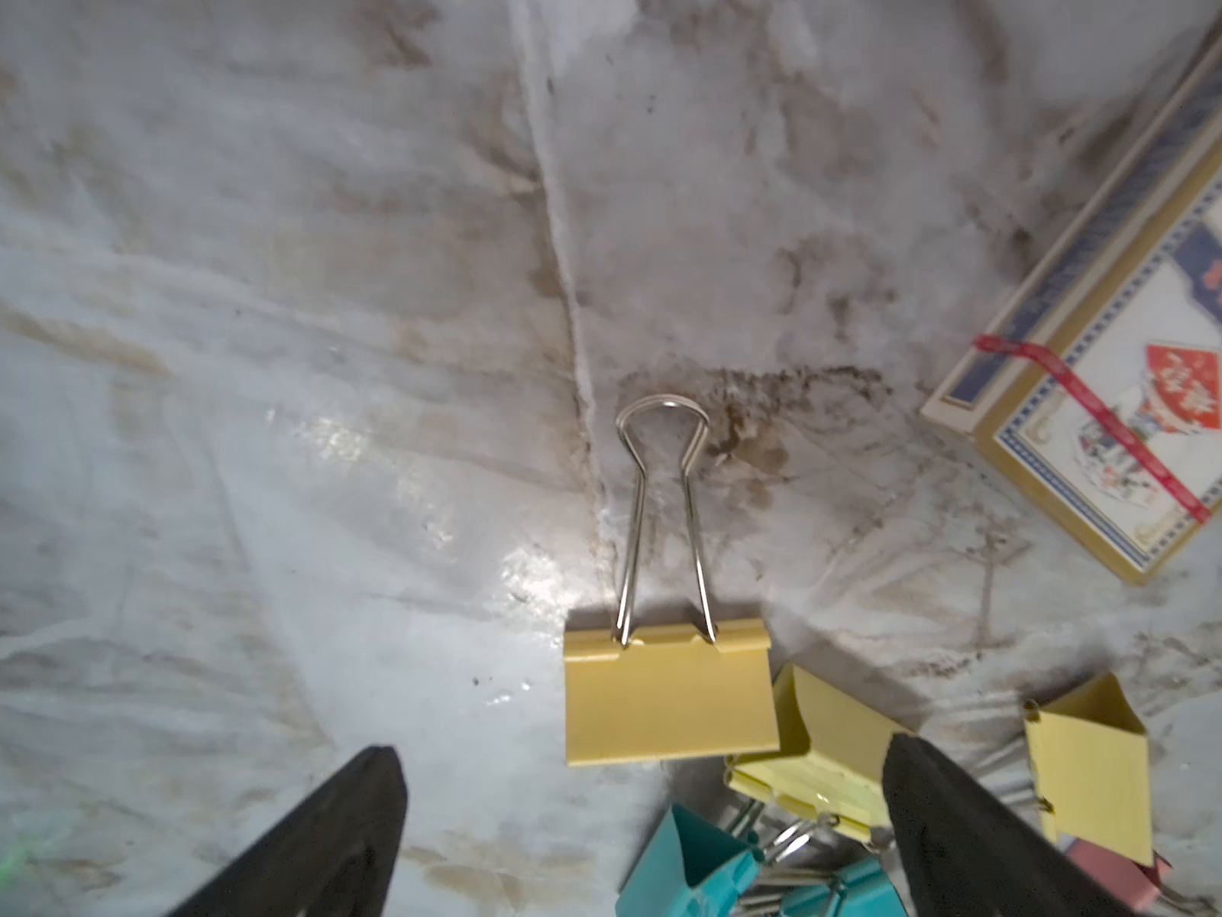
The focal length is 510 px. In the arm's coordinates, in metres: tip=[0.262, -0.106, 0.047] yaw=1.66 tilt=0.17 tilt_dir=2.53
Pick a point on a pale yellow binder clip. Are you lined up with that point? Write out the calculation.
Pale yellow binder clip: at (670, 685)
Going straight down, the gripper lands at: (630, 657)
Offset right in the image: about 0.010 m
Offset up in the image: about -0.006 m
Image right, in the arm's axes = (cos(yaw), sin(yaw)) = (cos(1.66), sin(1.66)) = (-0.089, 0.996)
Image up, in the arm's axes = (-sin(yaw), cos(yaw)) = (-0.996, -0.089)
Move = offset right * image right + offset up * image up = 0.010 * (-0.089, 0.996) + (-0.006) * (-0.996, -0.089) = (0.005, 0.010) m
Target = tip + move = (0.262, -0.106) + (0.005, 0.010) = (0.267, -0.096) m
Length of the move = sqrt(0.005^2 + 0.010^2) = 0.011 m
Lined up (within 0.02 m)? 0.011 < 0.02, so yes
